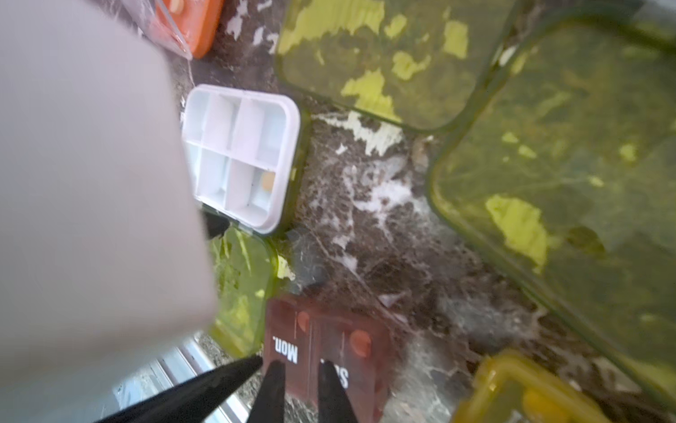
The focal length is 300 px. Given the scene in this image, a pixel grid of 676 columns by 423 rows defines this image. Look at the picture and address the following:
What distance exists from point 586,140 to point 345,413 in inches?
4.04

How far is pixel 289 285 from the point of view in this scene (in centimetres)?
16.4

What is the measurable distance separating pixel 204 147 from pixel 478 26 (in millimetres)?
141

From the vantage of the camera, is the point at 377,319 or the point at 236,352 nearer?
the point at 377,319

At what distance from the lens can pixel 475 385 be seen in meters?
0.102

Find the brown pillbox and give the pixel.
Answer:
[330, 355]

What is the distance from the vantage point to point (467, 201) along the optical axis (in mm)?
119

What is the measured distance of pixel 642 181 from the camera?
0.321 feet

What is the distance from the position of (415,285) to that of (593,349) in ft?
0.177

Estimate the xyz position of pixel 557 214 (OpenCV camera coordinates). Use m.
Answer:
(0.069, 0.001, 0.107)

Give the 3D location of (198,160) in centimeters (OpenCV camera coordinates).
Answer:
(-8.6, -2.9, 17.4)

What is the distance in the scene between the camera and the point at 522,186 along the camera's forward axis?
11.1 centimetres

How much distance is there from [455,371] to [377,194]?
7.1cm

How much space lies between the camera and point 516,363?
0.313 feet

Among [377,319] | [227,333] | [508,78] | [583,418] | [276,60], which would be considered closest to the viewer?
[583,418]

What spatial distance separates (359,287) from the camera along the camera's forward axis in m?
0.144

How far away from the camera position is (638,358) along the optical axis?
99mm

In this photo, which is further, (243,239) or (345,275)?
(243,239)
